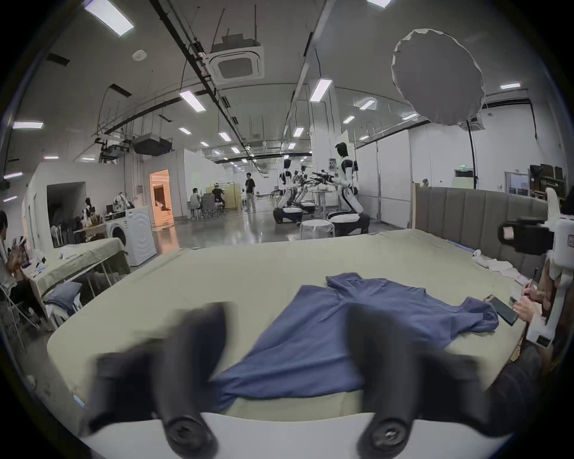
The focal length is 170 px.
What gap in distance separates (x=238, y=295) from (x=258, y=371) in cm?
31.7

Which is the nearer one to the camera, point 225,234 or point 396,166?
point 396,166

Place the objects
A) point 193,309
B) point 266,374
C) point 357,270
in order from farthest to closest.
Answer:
point 357,270 → point 193,309 → point 266,374

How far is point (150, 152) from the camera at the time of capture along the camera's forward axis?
196.78 inches

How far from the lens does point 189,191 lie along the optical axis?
6.43 metres

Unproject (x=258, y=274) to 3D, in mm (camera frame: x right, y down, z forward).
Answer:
(-123, 189, 698)

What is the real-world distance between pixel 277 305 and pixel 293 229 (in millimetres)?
3184

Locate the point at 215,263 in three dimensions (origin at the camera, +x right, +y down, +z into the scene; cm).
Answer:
(-38.0, 17.7, 83.8)

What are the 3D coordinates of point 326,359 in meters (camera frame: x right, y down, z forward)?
(0.081, 0.263, 0.275)

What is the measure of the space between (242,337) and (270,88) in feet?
25.47

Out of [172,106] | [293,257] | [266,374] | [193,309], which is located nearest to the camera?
[266,374]

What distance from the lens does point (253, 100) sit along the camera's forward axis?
237.17 inches

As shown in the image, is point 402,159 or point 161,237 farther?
point 161,237

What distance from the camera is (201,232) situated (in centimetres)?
407.7

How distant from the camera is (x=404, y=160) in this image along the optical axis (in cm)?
231.4

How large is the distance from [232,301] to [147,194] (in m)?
8.35

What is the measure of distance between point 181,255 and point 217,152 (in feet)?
27.44

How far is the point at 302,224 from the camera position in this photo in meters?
1.80

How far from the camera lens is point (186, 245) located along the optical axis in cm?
306.2

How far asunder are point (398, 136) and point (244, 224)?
13.810 ft

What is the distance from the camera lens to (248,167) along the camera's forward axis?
7.64 m

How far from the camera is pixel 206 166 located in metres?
7.24

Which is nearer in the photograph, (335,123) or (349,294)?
(349,294)
